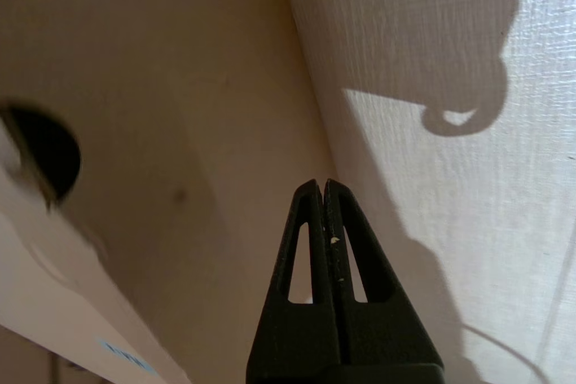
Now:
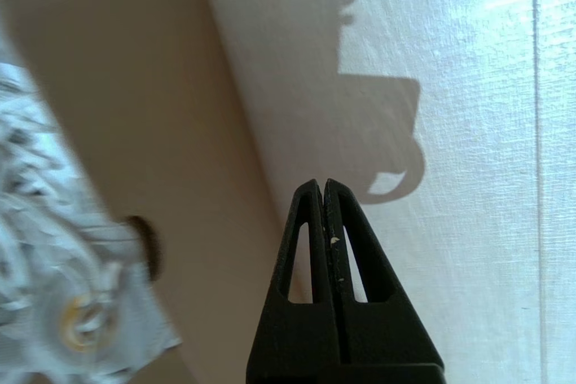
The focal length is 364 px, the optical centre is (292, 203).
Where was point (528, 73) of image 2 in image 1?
out of view
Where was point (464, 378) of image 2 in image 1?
[464, 244]
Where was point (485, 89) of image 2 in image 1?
out of view
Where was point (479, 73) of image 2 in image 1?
out of view
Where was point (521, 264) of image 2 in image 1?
out of view
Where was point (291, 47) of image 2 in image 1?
out of view
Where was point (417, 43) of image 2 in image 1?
out of view
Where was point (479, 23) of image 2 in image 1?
out of view
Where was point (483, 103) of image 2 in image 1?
out of view
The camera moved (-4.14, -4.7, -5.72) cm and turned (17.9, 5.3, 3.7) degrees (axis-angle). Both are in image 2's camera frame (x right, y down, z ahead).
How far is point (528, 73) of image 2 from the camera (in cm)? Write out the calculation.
Same point in image 1: out of view, so can't triangulate
Depth by eye ≈ 16.9 cm
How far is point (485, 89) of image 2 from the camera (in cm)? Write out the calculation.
Same point in image 1: out of view, so can't triangulate
Depth by eye ≈ 17.9 cm
